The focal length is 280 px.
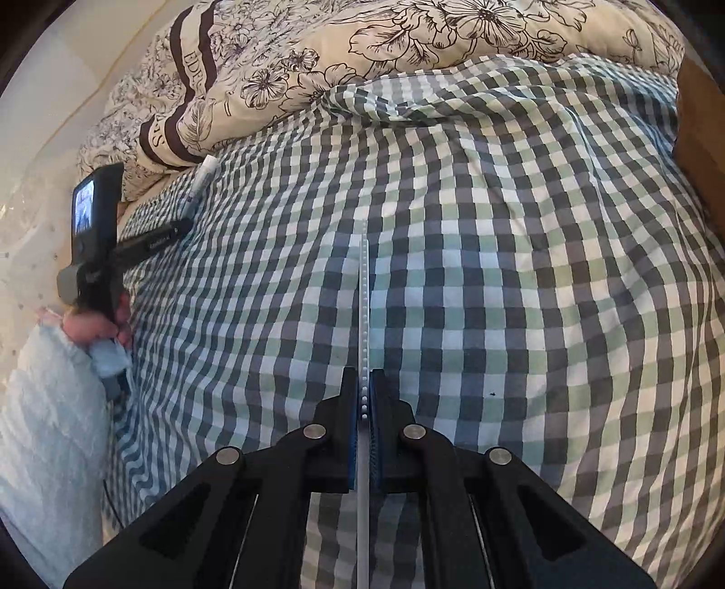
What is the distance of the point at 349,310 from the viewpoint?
14.4cm

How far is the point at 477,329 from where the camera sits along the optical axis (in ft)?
0.373

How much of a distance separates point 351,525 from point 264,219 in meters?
0.218

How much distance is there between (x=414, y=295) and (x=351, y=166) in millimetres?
120

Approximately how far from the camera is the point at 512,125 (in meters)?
0.138

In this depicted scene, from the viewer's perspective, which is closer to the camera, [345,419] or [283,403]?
[345,419]

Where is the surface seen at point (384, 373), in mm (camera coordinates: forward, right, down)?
(115, 9, 29)

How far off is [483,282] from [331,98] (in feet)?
0.676

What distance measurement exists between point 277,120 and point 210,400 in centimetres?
32.5

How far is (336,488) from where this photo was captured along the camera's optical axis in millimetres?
66

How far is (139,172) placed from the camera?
16.61 inches

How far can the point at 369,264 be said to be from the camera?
15.1 centimetres

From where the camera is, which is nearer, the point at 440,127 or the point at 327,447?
the point at 327,447

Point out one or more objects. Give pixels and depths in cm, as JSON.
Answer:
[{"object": "white comb", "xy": [363, 307], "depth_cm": 13.3}]

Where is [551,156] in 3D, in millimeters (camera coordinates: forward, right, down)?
(121, 111, -87)

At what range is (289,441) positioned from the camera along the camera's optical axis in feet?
0.239

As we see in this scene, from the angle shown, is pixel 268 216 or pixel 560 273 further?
pixel 268 216

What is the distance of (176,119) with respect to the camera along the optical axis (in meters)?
0.308
